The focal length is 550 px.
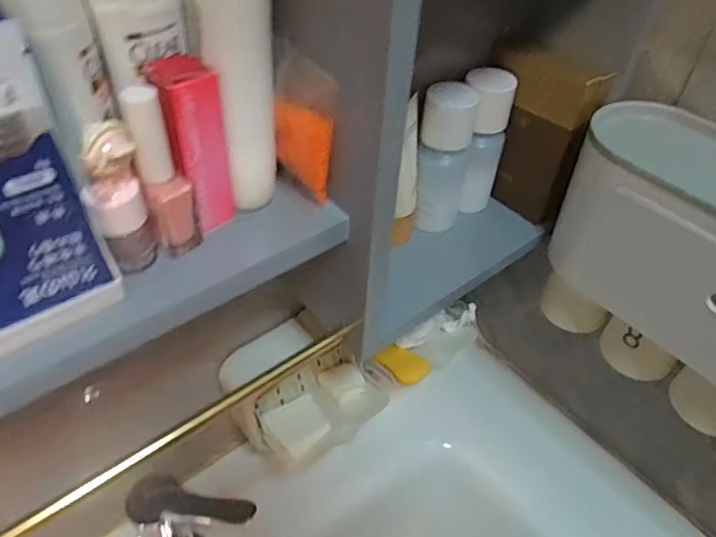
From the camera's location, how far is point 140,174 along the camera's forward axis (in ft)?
0.901

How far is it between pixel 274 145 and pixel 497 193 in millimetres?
268

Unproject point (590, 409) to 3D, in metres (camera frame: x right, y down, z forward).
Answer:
(0.276, 0.168, 0.651)

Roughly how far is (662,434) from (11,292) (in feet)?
2.004

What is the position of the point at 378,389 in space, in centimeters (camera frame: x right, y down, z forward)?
(2.0, 11.9, 53.8)

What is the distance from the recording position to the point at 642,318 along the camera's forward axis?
43.2cm

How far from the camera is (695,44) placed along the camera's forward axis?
0.412 metres

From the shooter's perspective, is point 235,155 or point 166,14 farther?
point 235,155

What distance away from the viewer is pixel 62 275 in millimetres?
256

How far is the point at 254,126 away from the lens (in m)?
0.302

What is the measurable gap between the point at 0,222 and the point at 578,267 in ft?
1.349

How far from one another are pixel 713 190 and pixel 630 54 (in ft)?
0.499

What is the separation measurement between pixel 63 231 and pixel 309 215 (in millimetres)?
137

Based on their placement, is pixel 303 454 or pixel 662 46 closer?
pixel 662 46

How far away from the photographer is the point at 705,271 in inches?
14.72

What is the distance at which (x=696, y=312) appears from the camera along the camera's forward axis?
0.395 m

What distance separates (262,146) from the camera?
1.034 feet

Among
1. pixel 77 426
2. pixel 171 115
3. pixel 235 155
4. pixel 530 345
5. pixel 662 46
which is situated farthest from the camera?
pixel 530 345

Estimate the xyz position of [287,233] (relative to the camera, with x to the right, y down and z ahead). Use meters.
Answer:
(-0.043, -0.021, 0.331)

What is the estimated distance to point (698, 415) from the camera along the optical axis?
1.517 feet

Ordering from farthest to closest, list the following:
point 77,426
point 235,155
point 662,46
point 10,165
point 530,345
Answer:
point 530,345 → point 77,426 → point 662,46 → point 235,155 → point 10,165

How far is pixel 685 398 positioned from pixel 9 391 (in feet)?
1.615

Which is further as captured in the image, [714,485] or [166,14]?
[714,485]
